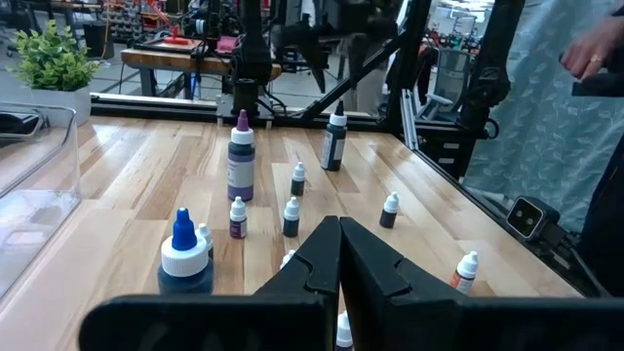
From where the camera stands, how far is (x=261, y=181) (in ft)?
1.596

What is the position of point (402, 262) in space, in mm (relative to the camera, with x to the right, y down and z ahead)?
(20, 19, 72)

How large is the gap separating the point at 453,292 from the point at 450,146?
0.858 meters

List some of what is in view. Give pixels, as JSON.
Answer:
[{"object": "clear plastic bin", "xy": [29, 185]}]

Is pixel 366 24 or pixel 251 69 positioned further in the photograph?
pixel 251 69

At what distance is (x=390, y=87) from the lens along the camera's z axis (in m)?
0.788

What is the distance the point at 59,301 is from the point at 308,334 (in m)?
0.316

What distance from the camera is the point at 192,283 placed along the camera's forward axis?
0.194 meters

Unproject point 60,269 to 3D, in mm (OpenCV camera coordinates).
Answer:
(-234, 84, 288)

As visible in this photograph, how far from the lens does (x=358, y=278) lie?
7.9cm

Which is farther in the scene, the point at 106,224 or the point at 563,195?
the point at 563,195

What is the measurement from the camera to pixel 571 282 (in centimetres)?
36.0

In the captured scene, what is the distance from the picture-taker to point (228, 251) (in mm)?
339

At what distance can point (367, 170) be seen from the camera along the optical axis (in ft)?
1.876

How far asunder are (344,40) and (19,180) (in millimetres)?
480

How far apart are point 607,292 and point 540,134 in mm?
1713

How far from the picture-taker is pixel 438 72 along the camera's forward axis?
2823 millimetres

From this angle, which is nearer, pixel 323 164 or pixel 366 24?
pixel 366 24
